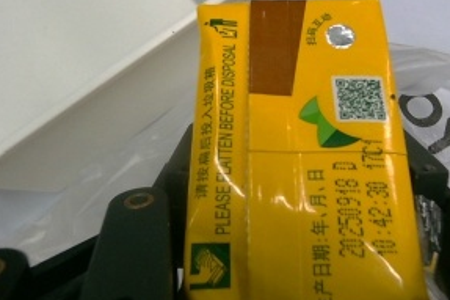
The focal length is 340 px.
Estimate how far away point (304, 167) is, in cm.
7.2
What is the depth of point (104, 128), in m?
0.174
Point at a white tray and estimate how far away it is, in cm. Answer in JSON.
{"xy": [71, 46], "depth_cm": 23.5}
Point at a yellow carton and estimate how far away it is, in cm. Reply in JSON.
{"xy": [303, 250], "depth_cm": 6.6}
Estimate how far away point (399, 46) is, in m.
0.237
